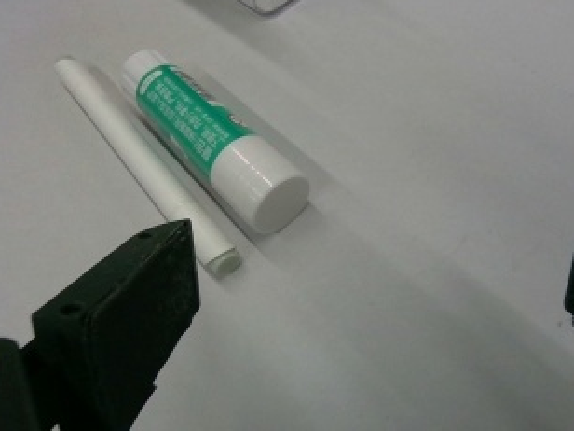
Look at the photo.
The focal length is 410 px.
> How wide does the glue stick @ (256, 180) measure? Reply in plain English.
For the glue stick @ (256, 180), the width is 25 millimetres.
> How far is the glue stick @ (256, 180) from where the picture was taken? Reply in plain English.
Seen from the camera, the glue stick @ (256, 180) lies at a depth of 134 millimetres.
